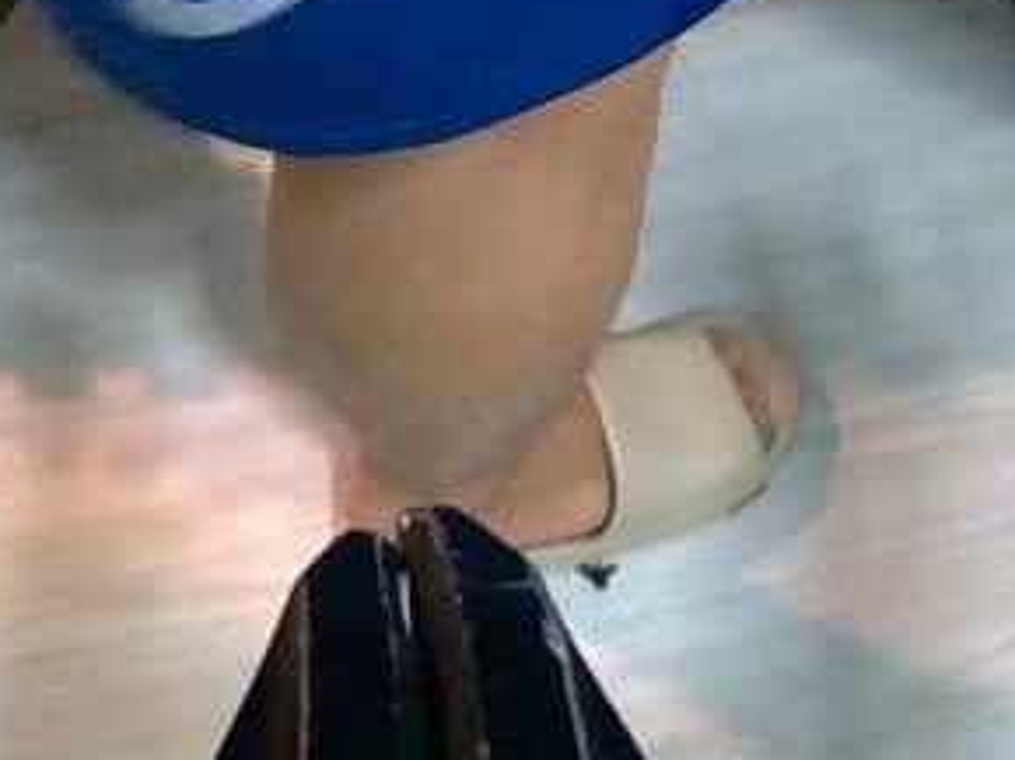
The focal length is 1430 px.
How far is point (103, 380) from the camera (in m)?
0.762
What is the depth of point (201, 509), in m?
0.734
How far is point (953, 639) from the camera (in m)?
0.706
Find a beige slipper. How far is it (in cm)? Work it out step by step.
Location: (687, 446)
Endpoints: (645, 545), (720, 319)
Size in the image = sqrt((720 - 645)^2 + (545 - 319)^2) = 238 px
Real size ≈ 12.2 cm
Depth = focal length * real size / size in the image = 1430 * 12.2 / 238 = 73.3 cm
